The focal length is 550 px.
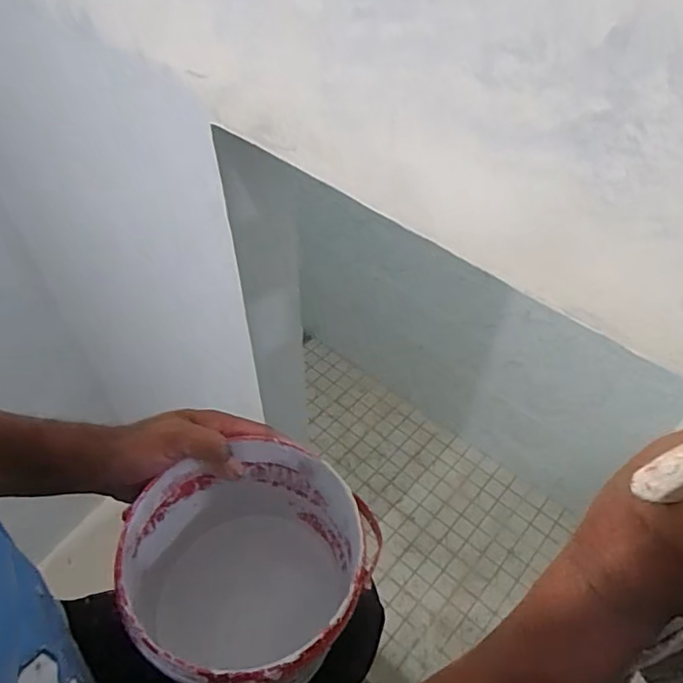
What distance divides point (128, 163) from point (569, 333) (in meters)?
1.505

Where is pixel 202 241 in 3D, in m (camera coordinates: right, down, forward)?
(-0.356, -0.258, 1.452)

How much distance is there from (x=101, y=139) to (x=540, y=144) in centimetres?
113.9

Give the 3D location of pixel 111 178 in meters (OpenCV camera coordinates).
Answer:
(-0.542, -0.385, 1.348)

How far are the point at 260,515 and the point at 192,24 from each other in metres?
0.500

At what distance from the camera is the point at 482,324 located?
7.092 feet

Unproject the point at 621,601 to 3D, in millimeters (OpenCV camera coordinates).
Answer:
(137, 127, 255)

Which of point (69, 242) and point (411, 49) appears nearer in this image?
point (411, 49)

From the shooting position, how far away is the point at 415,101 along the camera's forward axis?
441mm

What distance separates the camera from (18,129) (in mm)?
1272

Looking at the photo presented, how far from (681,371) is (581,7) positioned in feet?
0.839

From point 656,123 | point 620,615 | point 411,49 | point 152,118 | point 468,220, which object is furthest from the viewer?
point 152,118

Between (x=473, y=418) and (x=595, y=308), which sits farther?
(x=473, y=418)

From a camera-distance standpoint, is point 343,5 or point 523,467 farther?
point 523,467

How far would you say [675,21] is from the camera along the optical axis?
293mm

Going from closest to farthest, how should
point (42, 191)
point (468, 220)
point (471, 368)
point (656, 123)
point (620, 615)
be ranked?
1. point (620, 615)
2. point (656, 123)
3. point (468, 220)
4. point (42, 191)
5. point (471, 368)

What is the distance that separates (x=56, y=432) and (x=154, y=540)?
0.122 metres

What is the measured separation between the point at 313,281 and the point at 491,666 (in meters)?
2.315

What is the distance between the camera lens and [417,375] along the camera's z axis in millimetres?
2618

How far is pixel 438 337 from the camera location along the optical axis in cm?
239.7

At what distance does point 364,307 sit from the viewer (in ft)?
8.326

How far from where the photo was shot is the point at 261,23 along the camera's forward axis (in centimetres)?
50.3

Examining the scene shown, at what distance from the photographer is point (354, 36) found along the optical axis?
440 mm
